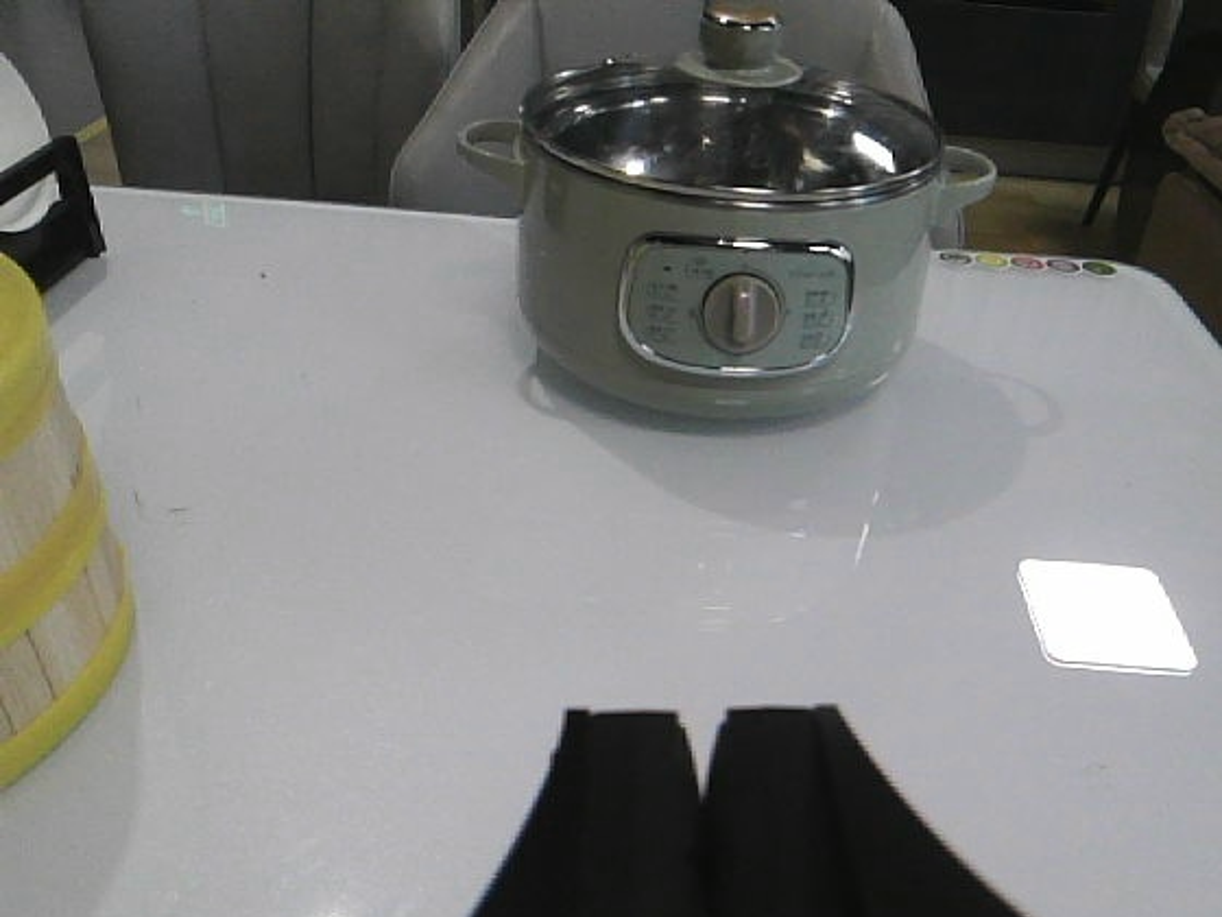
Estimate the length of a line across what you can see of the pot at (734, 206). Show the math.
Actual size ≈ 25.6 cm
Edge pixels: (527, 98), (907, 346)
Size in pixels = √((907 - 527)² + (346 - 98)²) = 454 px
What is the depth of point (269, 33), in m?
1.396
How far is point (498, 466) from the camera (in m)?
0.567
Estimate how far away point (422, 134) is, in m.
0.896
